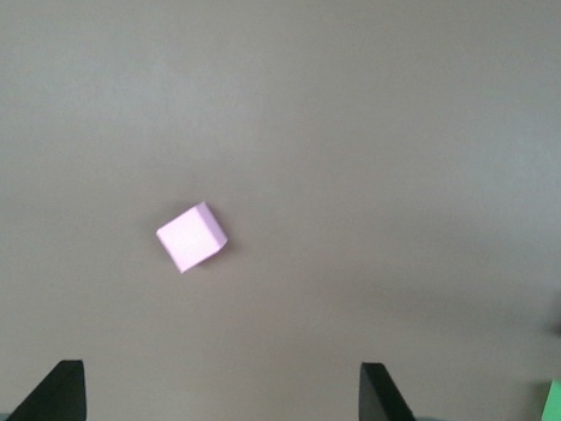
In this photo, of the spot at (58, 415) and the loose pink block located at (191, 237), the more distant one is the loose pink block located at (191, 237).
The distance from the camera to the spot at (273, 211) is 63.0 cm.
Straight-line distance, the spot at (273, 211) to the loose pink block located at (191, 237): 11.9 cm.
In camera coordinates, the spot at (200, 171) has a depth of 62.7 cm.
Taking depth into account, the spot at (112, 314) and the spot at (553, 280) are 60.3 cm apart.
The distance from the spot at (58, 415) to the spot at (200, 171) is 51.5 cm.
